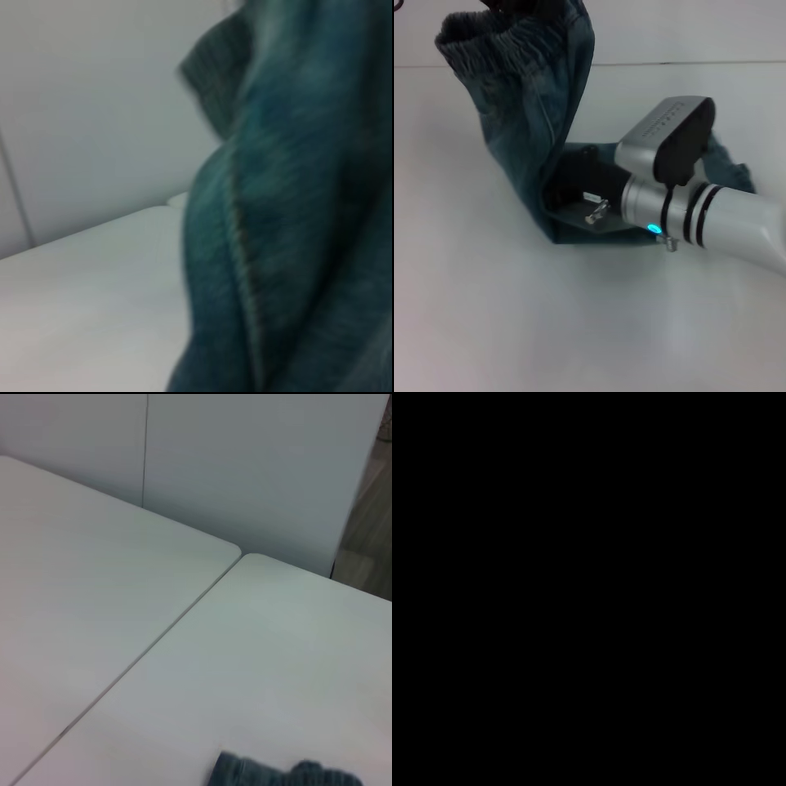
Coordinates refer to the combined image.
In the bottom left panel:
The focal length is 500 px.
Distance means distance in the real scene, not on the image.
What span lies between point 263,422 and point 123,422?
0.266m

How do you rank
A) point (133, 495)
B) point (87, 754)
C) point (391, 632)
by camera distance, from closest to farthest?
1. point (87, 754)
2. point (391, 632)
3. point (133, 495)

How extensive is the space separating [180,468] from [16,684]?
509 millimetres

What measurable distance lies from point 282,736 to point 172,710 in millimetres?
128

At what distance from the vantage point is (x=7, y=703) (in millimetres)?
553

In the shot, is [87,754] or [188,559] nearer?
[87,754]

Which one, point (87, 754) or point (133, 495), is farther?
point (133, 495)

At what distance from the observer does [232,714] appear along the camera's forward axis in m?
0.578

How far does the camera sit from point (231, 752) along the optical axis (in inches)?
21.18

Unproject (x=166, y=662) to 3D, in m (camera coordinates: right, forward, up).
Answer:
(-0.038, 0.633, -0.093)

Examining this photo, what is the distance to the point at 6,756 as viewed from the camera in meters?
0.502

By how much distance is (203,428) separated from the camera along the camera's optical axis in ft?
2.803

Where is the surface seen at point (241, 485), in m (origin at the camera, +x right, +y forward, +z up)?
(0.081, 0.881, 0.184)

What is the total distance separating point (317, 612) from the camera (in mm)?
757

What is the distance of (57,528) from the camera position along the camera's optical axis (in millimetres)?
863

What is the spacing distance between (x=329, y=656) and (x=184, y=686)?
211 millimetres

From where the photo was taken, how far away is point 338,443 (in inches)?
30.48

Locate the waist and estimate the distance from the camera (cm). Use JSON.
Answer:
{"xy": [281, 774], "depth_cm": 51.8}
